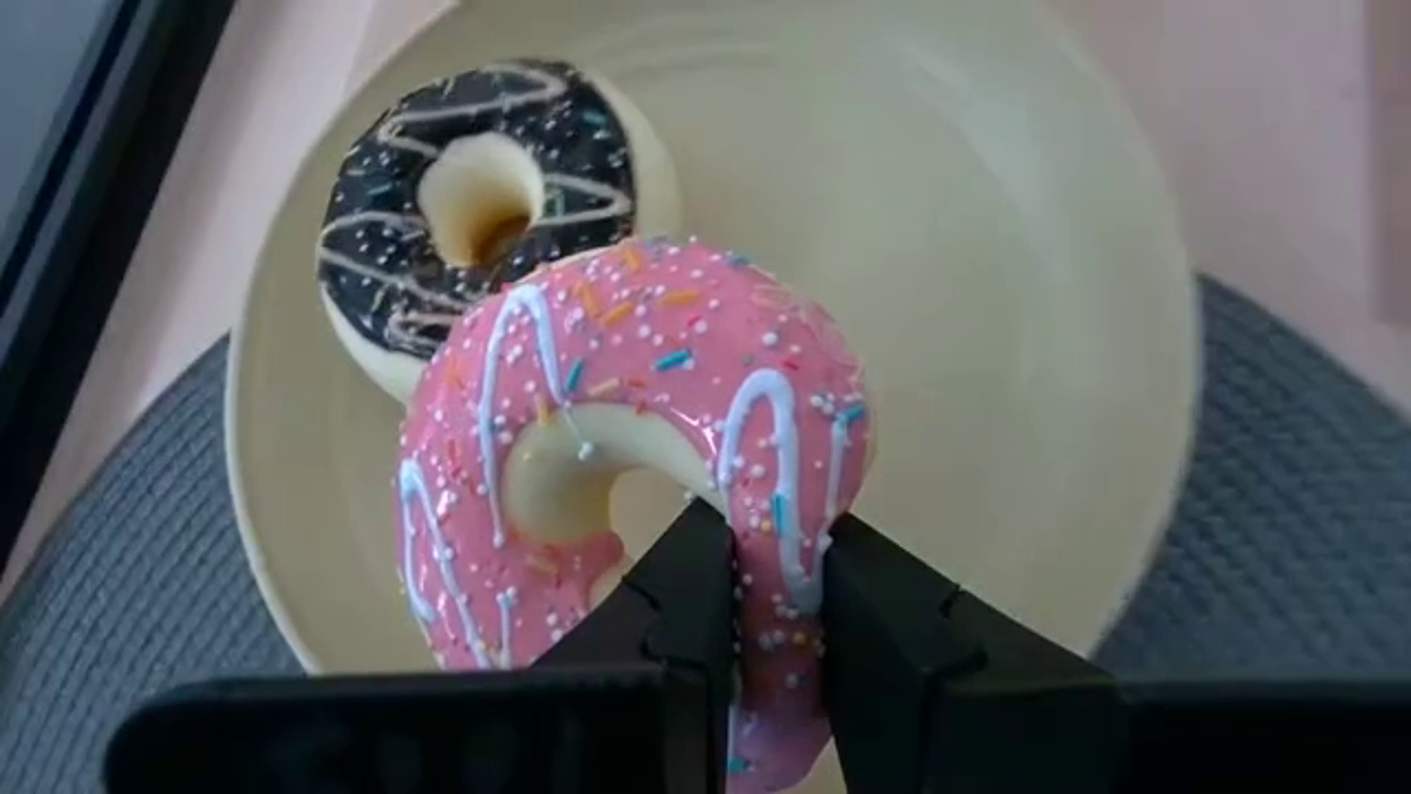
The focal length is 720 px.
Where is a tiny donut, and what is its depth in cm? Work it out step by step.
Pixel: (508, 173)
Opposite edges: (322, 301), (631, 104)
Size in pixels = sqrt((631 - 322)^2 + (301 - 104)^2) = 366 px
True size ≈ 7.7 cm
Distance = focal length * true size / size in pixels = 720 * 7.7 / 366 = 15.1 cm
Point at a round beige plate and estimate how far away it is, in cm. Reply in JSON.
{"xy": [898, 133], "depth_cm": 16.3}
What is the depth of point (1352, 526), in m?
0.133
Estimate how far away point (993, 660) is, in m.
0.062
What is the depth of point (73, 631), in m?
0.177
